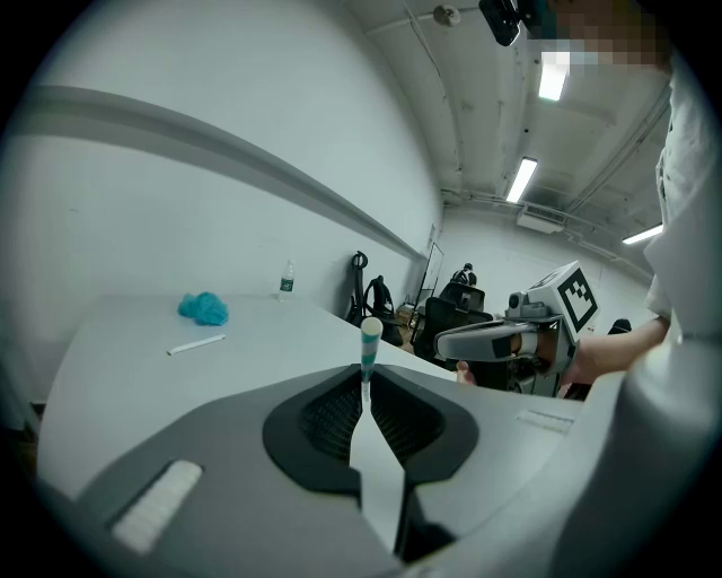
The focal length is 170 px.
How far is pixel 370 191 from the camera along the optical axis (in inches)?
55.18

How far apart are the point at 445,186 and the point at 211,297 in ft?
13.579

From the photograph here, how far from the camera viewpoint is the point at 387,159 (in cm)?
146.3

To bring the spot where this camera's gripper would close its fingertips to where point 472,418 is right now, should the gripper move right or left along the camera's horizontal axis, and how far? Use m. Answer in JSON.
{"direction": "right", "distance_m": 0.029}

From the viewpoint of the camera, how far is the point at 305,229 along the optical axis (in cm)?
114.4

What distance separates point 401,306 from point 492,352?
343.4 cm

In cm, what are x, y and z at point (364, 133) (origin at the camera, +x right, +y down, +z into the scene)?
(1.6, -124.4, 111.0)

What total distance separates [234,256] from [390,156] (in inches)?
66.51

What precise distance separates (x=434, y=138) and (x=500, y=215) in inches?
104.87

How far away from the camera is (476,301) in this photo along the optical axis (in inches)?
43.00

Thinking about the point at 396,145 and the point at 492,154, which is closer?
the point at 396,145

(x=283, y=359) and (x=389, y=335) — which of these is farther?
(x=389, y=335)

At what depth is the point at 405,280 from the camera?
3.318m

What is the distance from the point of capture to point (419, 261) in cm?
378.5

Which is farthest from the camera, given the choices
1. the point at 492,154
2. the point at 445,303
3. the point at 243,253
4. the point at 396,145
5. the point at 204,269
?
the point at 492,154

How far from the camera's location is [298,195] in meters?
1.010

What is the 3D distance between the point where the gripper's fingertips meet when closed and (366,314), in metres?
1.574

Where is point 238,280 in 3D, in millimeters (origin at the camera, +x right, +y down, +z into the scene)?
(-714, -35, 853)

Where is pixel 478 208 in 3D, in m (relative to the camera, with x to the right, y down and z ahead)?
(2.876, -1.949, 3.537)

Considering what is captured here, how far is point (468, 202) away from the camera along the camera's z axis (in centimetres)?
356.0

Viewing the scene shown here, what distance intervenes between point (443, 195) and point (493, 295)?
258.9 cm

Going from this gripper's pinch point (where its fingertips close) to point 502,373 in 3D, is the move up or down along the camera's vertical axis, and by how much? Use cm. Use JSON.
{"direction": "down", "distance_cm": 5.3}

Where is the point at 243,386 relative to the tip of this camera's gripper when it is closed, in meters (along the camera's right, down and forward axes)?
(-0.267, 0.163, 0.182)

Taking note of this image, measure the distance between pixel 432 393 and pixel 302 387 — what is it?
0.192ft

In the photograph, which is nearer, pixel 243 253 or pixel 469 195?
pixel 243 253

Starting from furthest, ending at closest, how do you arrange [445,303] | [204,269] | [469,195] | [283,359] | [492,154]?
[469,195] > [492,154] > [445,303] > [204,269] > [283,359]

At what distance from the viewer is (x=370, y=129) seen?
3.738 ft
